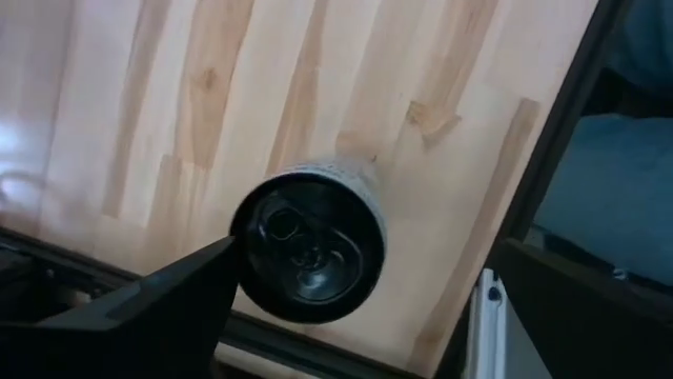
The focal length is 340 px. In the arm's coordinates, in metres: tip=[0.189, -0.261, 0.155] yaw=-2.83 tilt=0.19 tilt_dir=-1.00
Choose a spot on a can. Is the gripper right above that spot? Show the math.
Can: at (310, 247)
Going straight down, the gripper lands at: (370, 244)
Offset right in the picture ≈ -0.021 m
Offset up in the picture ≈ -0.002 m
Picture right, in the arm's axes = (cos(yaw), sin(yaw)) = (cos(-2.83), sin(-2.83)) = (-0.952, -0.307)
Picture up, in the arm's axes = (-sin(yaw), cos(yaw)) = (0.307, -0.952)
Move = offset right × picture right + offset up × picture up = -0.021 × (-0.952, -0.307) + (-0.002) × (0.307, -0.952) = (0.019, 0.008) m
New position = tip + move = (0.189, -0.261) + (0.019, 0.008) = (0.208, -0.253) m
Distance to move = √(0.019² + 0.008²) = 0.021 m
Lined up (within 0.02 m)? 0.021 ≥ 0.02, so no
